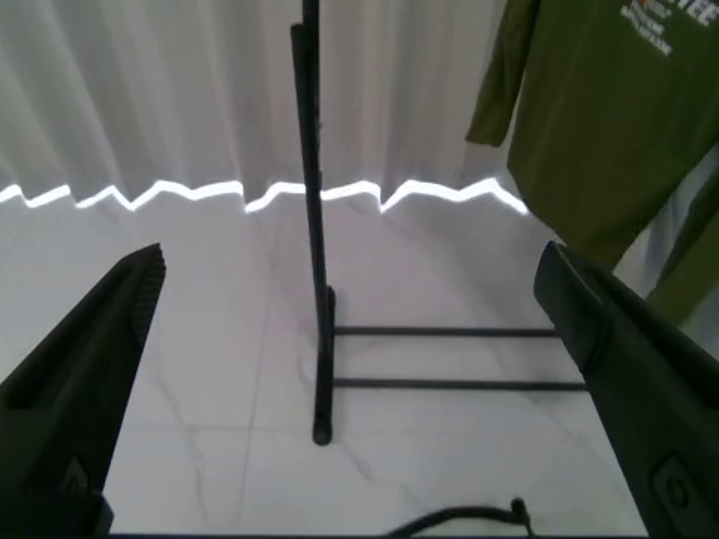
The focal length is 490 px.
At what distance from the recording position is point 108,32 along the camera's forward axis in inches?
46.88

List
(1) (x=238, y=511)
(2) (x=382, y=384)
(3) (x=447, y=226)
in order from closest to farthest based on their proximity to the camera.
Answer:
1. (1) (x=238, y=511)
2. (2) (x=382, y=384)
3. (3) (x=447, y=226)

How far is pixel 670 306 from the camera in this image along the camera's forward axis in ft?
2.201

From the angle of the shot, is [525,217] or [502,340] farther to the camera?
[525,217]

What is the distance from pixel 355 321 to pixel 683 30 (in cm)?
87.2

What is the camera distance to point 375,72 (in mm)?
1307

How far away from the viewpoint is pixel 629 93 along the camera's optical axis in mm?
650

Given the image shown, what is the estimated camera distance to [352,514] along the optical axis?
91.9cm

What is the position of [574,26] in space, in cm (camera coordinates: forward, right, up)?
(71.0, 30.0, 34.2)

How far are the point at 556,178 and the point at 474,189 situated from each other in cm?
78.7

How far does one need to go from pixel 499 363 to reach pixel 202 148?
1038 millimetres

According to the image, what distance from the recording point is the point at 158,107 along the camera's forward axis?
1.351 m

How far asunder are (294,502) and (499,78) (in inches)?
34.63

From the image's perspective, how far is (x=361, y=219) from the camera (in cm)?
152.7

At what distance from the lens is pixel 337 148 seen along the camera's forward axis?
148.7 cm

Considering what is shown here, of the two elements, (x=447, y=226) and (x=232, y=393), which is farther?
(x=447, y=226)

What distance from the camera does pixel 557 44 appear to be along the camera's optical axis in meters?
0.748

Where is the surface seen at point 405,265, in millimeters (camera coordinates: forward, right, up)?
(1396, 126, 10)

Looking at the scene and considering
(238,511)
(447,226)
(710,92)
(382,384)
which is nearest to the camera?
(710,92)

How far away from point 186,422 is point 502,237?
3.323ft

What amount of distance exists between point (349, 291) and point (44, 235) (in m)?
0.965

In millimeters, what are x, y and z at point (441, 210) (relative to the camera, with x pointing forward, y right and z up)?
(1568, 254, 186)
